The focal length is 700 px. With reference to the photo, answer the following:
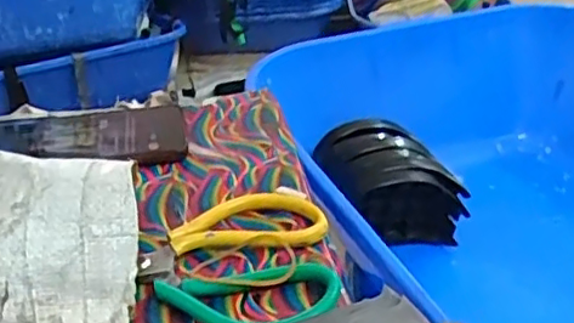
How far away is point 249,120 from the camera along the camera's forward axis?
59.8cm

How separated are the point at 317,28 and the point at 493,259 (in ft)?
5.865

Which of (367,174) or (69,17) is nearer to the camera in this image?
(367,174)

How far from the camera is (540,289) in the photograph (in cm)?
76.7

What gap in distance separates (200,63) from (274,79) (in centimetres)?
152.4

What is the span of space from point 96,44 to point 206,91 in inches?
28.19

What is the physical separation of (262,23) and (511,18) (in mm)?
1459

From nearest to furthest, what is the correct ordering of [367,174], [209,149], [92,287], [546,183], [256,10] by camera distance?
[92,287], [209,149], [367,174], [546,183], [256,10]

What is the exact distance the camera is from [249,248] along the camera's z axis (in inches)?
17.76

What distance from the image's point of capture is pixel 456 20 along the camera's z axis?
916 millimetres

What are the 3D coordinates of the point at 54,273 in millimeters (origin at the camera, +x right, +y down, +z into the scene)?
(-137, 66, 407)

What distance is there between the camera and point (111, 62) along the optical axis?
1.674 meters

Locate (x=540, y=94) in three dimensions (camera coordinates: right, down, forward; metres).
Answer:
(0.340, -0.091, 0.952)

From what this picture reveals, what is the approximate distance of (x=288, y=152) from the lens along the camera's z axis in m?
0.547

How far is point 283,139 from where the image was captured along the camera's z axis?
0.565 m

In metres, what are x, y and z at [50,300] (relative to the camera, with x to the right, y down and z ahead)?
(-0.138, 0.081, 0.403)

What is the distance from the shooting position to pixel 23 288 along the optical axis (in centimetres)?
40.4

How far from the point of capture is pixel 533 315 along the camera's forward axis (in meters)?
0.739

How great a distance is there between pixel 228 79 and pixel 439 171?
160.3cm

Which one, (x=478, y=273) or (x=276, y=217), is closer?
(x=276, y=217)

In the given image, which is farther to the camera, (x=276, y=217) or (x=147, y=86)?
(x=147, y=86)

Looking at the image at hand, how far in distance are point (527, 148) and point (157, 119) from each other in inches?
21.79

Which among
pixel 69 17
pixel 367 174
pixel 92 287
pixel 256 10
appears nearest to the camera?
pixel 92 287
